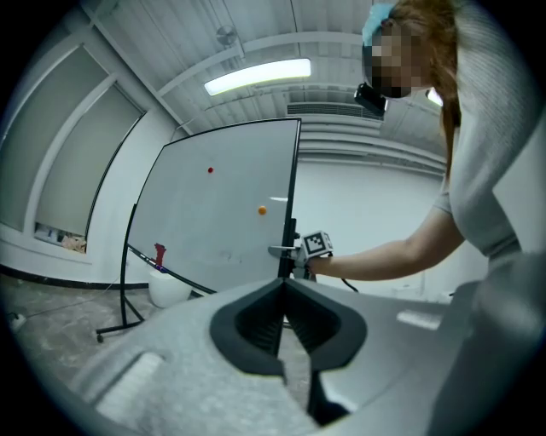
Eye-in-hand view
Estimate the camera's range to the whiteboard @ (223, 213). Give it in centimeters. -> In this image, the depth of the whiteboard @ (223, 213) is roughly 49.8 cm.
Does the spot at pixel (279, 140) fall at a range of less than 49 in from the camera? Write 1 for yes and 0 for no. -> 1
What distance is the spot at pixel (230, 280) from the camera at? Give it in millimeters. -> The spot at pixel (230, 280) has a depth from the camera of 417 mm.
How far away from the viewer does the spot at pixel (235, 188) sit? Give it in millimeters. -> In camera coordinates, the spot at pixel (235, 188) has a depth of 518 mm.
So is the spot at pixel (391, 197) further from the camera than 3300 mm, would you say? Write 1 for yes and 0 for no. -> 0
